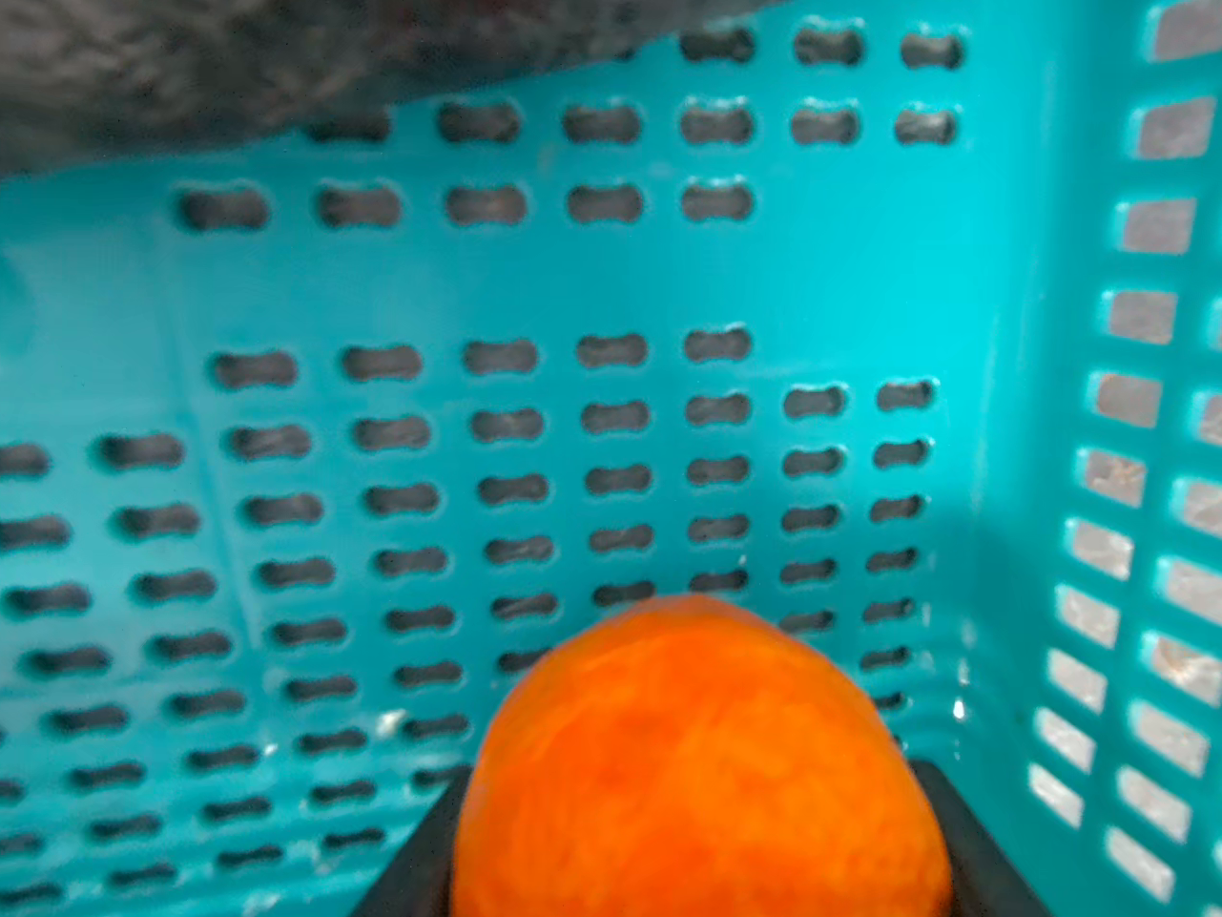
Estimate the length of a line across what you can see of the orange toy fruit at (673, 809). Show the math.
Real span ≈ 5.0 cm
Edge pixels: (463, 809), (930, 809)
Apparent span = 930 - 463 = 467 px
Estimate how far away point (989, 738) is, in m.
0.117
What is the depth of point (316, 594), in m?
0.092
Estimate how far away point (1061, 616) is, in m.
0.102
